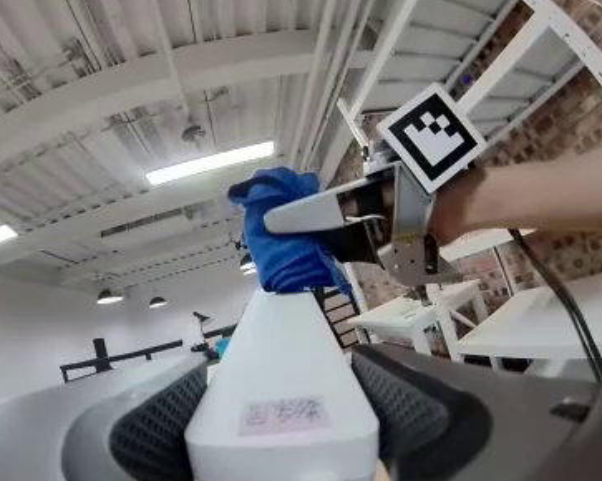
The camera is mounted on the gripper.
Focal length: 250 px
Operator: From this vantage point, how far off is the spot at column 156, row 88?
[a] 2.86 m
[b] 1.96 m
[c] 1.34 m
Robot: [c]
Operator: Estimate how far from the lens the spot at column 430, row 310 is.
[a] 1.30 m
[b] 1.97 m
[c] 0.86 m
Robot: [a]
Operator: What distance separates the spot at column 344, row 312 from the camera?
[a] 3.36 m
[b] 1.56 m
Robot: [a]
Operator: how far between the spot at column 156, row 88 and the spot at column 291, row 282
[a] 1.18 m
[b] 1.80 m
Robot: [b]
